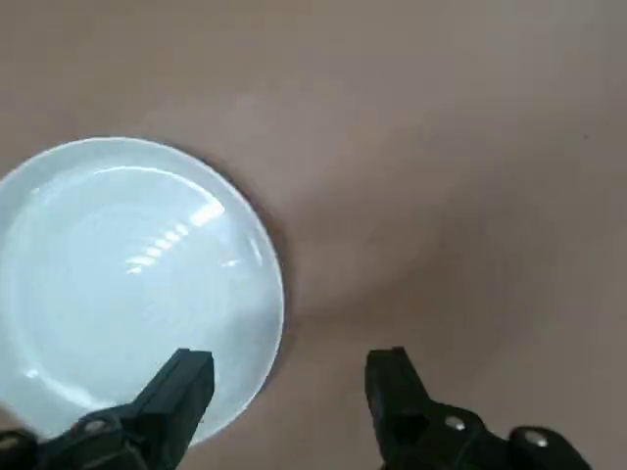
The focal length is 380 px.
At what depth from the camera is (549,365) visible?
0.756 ft

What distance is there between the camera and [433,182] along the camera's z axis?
220 mm

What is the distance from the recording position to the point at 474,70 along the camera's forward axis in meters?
0.214

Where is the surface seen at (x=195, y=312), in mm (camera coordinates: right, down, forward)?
(-74, 45, 230)

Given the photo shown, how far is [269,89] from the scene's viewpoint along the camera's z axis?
21.7cm

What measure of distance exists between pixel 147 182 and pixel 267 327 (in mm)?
112

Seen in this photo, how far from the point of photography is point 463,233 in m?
0.223

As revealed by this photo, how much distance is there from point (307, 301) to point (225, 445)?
10.7 cm

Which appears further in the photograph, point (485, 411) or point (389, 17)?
point (485, 411)

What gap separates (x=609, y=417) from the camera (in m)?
0.234

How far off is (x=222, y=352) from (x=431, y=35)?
0.222 metres

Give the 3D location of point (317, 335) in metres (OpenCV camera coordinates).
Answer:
(0.001, 0.059, 0.230)

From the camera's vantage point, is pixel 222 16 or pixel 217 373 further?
pixel 217 373

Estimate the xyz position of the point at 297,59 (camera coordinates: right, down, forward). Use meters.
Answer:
(-0.011, -0.103, 0.215)

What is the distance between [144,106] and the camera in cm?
21.9

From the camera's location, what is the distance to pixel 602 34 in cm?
21.2

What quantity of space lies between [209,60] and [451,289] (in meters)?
0.195

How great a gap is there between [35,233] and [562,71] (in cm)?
32.3

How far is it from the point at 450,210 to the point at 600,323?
0.116 meters

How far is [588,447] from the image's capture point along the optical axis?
0.235 m
